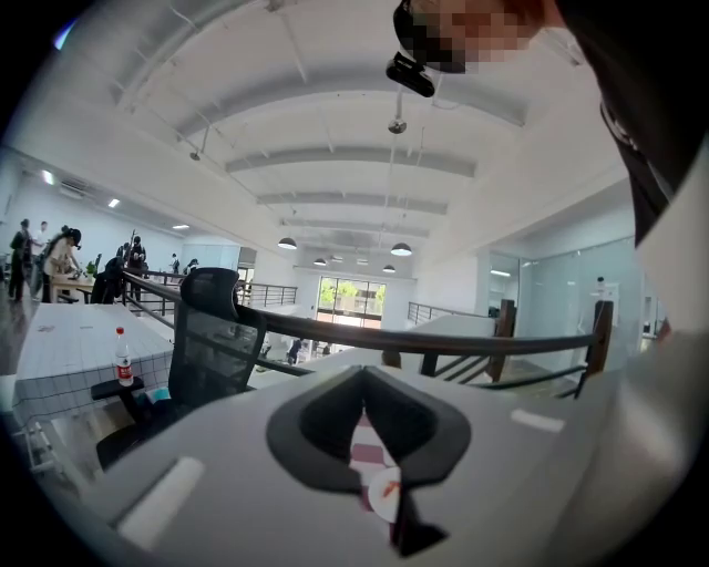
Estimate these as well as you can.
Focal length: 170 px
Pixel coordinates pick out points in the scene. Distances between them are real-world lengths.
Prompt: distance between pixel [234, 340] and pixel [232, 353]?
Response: approx. 0.05m

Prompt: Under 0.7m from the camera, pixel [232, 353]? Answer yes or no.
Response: yes

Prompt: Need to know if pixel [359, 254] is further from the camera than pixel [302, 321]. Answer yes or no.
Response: yes

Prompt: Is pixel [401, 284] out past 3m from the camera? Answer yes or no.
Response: yes

